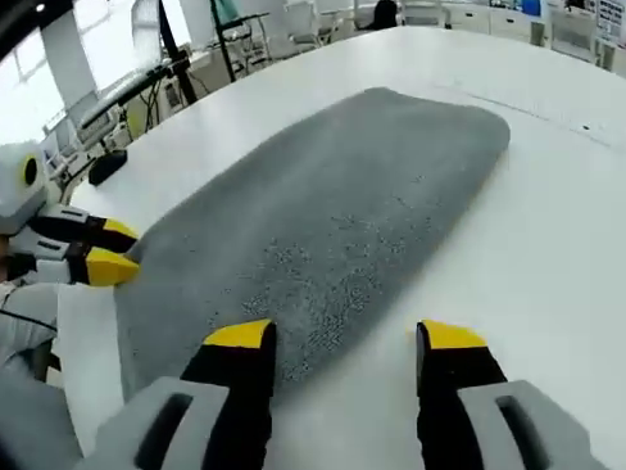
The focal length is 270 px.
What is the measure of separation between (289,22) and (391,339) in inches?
145.86

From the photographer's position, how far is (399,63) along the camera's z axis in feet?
1.365

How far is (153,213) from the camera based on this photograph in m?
0.261

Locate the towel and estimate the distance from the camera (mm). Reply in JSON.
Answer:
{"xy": [323, 212], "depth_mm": 171}

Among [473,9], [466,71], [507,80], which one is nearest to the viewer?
[507,80]

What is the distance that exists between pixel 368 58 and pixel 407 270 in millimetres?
516

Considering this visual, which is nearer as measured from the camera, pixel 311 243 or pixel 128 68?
pixel 311 243

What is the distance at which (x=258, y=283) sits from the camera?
0.486 feet

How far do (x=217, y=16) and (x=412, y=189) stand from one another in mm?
1866

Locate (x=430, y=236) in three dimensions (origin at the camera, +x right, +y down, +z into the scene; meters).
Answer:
(0.068, 0.002, 0.149)

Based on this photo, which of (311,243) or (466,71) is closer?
(311,243)

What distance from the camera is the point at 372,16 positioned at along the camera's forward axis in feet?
6.673

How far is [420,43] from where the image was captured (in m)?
0.525

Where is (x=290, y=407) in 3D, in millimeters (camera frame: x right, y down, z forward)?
(-13, 87, 115)

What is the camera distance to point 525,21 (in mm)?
1154

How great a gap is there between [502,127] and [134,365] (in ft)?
1.126

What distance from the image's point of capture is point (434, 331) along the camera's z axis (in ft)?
0.299

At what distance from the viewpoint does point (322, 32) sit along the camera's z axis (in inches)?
110.73
